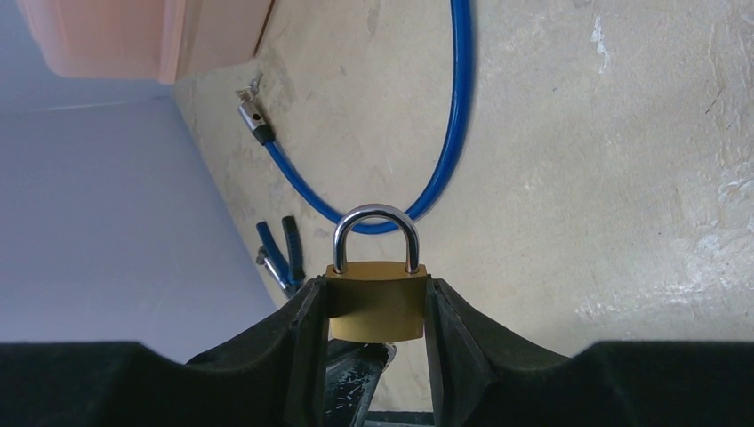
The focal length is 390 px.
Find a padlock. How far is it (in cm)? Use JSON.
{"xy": [375, 288], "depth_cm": 13.9}
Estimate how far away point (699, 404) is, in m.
0.031
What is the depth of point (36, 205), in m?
0.628
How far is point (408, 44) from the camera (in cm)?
31.6
